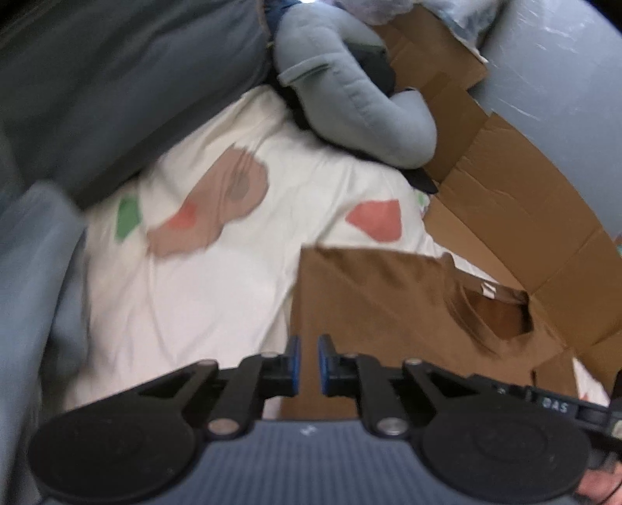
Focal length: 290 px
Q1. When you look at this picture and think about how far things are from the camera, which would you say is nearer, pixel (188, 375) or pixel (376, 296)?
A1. pixel (188, 375)

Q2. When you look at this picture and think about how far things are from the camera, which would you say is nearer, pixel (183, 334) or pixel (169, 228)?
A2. pixel (183, 334)

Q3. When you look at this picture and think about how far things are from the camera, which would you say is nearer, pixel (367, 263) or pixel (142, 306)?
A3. pixel (142, 306)

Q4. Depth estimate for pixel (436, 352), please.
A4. around 26.2cm

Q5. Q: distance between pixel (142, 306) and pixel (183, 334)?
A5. around 4.4cm

